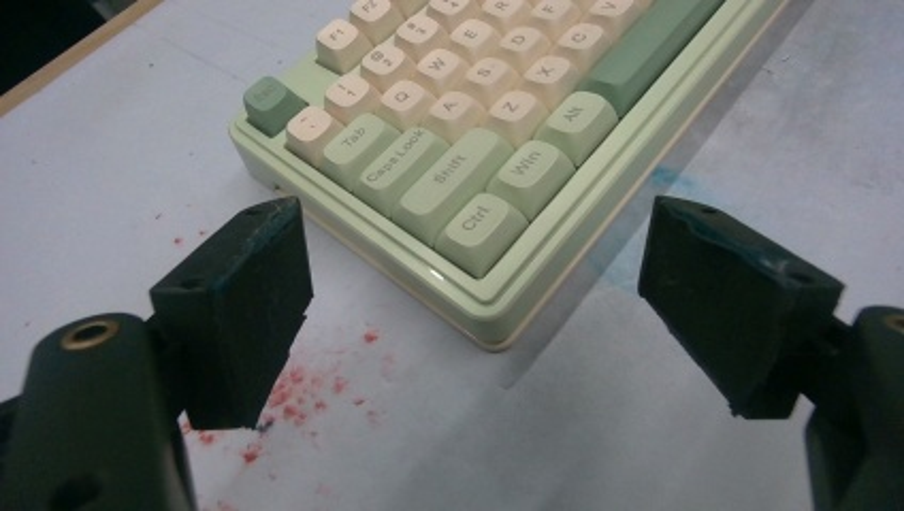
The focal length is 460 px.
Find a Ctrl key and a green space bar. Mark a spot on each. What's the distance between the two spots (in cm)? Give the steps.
Ctrl key: at (487, 224), depth: about 12.8 cm
Green space bar: at (630, 69), depth: about 14.6 cm
Difference across the image: about 6.9 cm
Depth difference = 14.6 - 12.8 = 1.8 cm
Total distance = sqrt(difference across the image^2 + depth difference^2) = sqrt(6.9^2 + 1.8^2) = 7.1 cm
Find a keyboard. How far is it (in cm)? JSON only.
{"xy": [470, 124], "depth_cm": 15.3}
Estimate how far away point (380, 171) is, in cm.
14.7
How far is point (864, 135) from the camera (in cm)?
14.5
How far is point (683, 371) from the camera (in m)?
0.123
